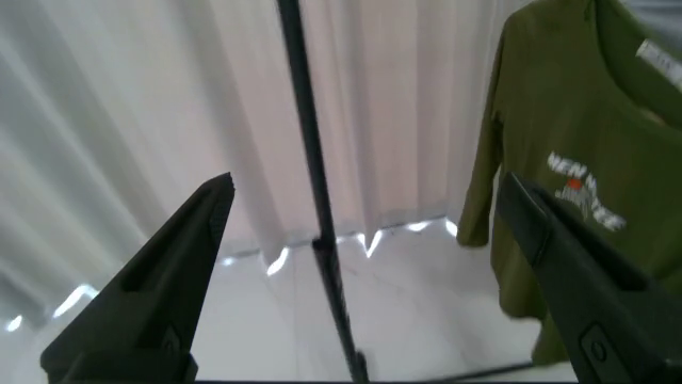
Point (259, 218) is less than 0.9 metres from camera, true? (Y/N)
N.
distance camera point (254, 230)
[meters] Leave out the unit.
1.30
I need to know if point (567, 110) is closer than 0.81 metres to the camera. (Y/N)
Y.
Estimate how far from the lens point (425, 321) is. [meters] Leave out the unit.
1.18
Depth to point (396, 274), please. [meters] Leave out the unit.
1.32
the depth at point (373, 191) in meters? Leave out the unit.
1.34
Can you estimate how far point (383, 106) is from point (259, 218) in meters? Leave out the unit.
0.62
